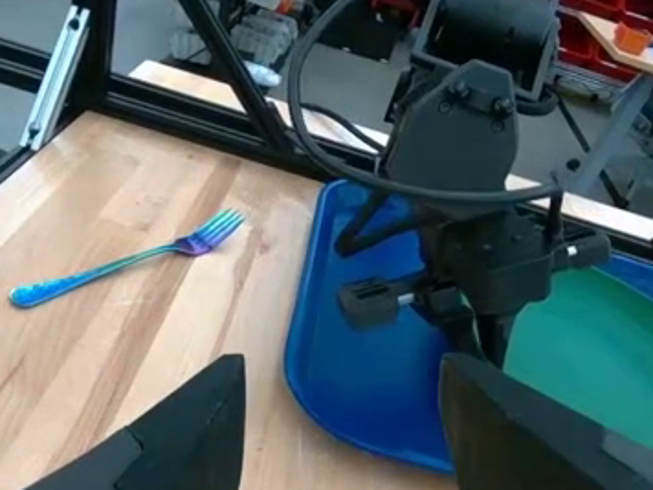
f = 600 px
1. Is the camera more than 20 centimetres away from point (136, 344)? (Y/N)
Y
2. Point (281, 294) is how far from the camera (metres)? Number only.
0.474
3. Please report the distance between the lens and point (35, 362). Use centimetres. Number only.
35.3
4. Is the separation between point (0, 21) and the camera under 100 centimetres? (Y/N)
N
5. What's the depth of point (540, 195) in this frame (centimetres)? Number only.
32.7
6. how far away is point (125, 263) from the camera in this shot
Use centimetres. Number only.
44.5
